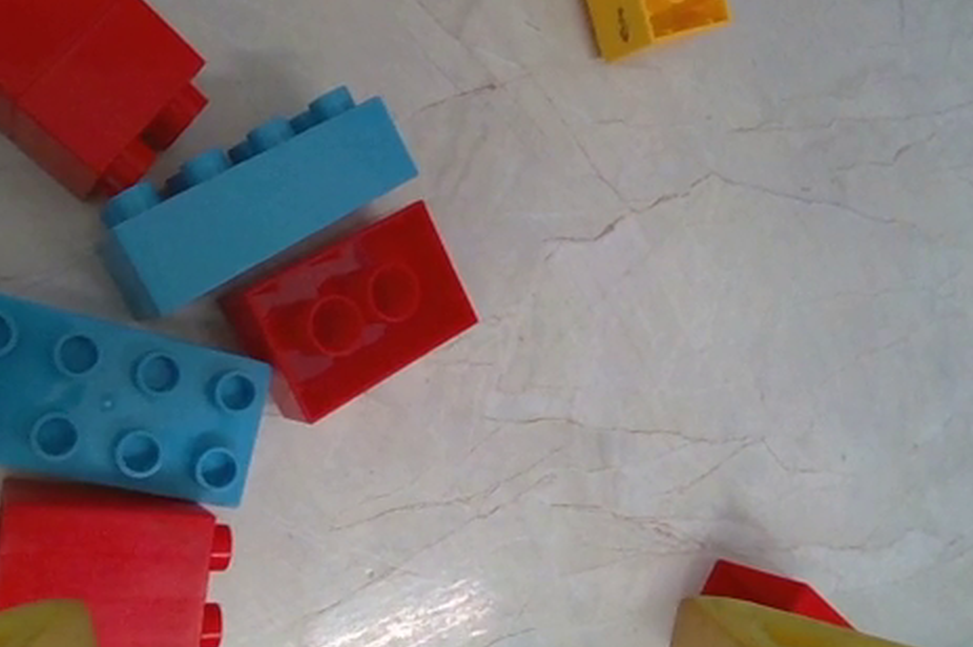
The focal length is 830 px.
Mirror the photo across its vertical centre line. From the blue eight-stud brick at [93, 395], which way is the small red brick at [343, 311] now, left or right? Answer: left
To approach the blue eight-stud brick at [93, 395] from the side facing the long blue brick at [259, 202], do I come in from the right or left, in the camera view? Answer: right
